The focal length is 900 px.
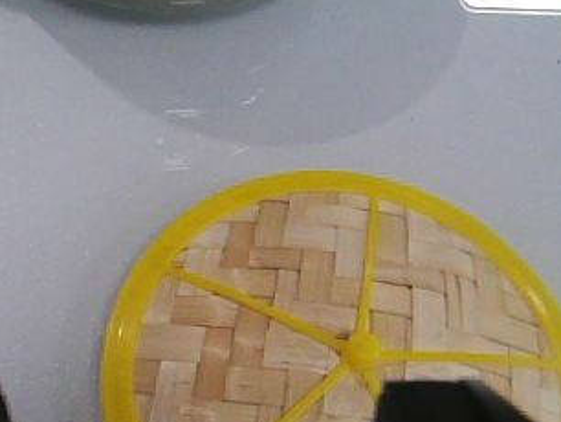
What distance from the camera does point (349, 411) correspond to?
1.269 feet

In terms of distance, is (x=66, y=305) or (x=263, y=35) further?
(x=263, y=35)

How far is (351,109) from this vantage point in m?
0.523

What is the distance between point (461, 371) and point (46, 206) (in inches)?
8.54

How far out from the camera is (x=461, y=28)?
569 mm

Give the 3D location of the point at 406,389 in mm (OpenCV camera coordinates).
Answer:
(15, 22, 116)

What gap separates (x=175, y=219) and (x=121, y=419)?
0.117m

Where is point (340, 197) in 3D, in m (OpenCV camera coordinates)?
(0.030, -0.007, 0.462)

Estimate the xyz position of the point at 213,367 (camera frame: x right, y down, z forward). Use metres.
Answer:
(-0.029, 0.069, 0.395)

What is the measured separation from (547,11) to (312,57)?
0.510ft

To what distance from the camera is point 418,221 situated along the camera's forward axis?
0.461 m

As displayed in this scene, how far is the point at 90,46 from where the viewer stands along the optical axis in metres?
0.517

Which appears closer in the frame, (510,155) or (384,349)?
(384,349)

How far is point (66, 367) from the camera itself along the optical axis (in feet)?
1.361

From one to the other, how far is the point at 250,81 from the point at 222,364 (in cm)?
19.0

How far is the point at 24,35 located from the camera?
515mm

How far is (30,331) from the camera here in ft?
1.382

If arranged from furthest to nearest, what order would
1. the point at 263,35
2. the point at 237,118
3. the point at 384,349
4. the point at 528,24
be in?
1. the point at 528,24
2. the point at 263,35
3. the point at 237,118
4. the point at 384,349

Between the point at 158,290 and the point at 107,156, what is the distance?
0.097 metres

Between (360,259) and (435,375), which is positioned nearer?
(435,375)

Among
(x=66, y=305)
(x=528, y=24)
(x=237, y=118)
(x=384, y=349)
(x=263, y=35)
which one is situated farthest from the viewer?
(x=528, y=24)

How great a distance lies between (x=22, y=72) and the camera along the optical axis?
50.0 cm

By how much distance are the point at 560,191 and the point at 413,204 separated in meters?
0.096
